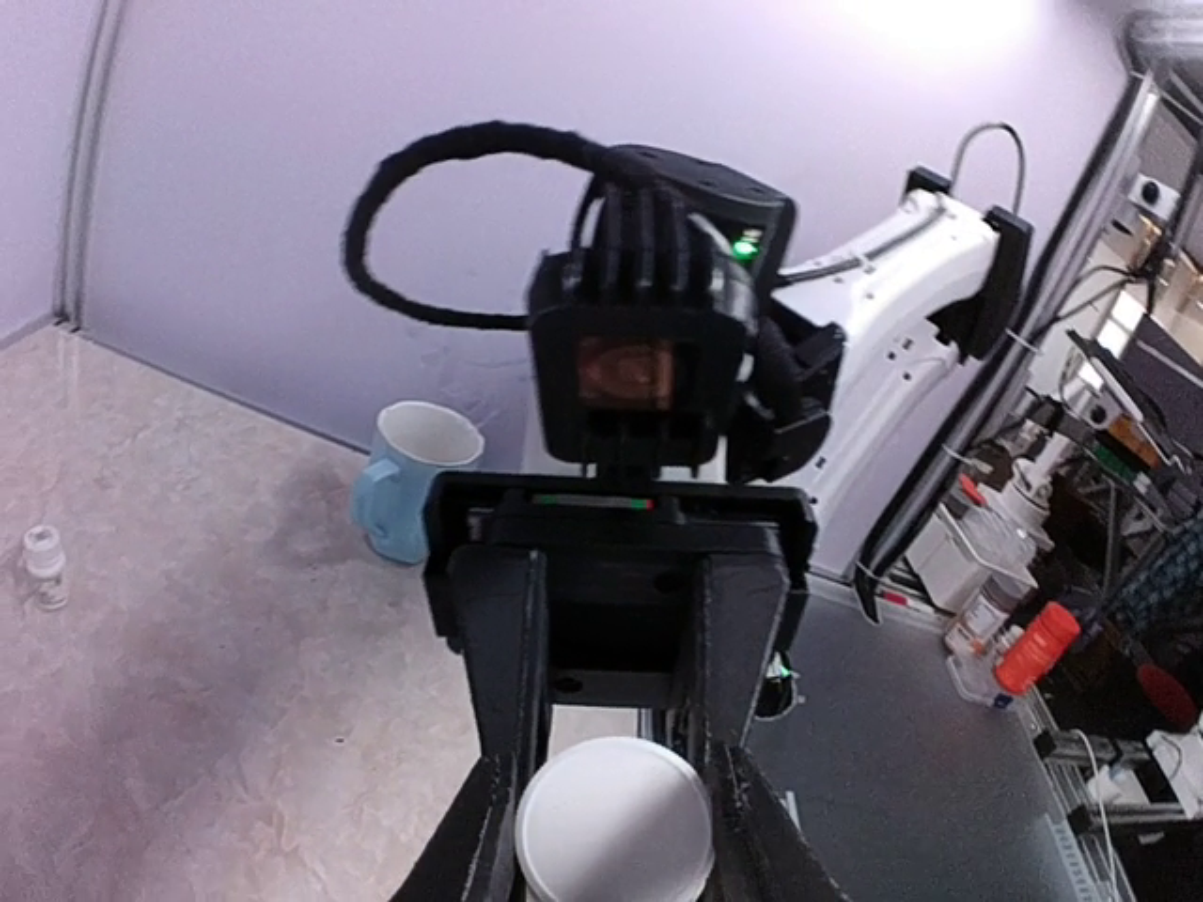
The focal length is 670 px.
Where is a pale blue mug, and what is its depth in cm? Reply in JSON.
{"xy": [410, 482], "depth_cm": 45.6}
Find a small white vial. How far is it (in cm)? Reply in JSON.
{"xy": [42, 560], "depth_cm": 30.8}
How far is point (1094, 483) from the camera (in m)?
3.15
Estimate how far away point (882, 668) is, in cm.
63.8
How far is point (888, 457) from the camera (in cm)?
69.4
